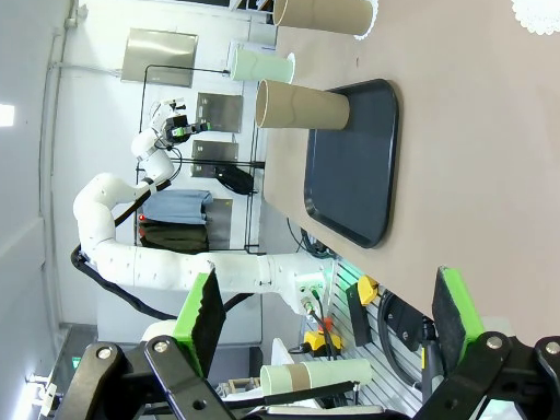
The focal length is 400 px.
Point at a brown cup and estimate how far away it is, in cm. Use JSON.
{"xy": [284, 104], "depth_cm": 65.0}
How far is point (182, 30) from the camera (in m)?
4.12
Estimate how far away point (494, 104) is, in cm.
39.1
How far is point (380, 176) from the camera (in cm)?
60.0
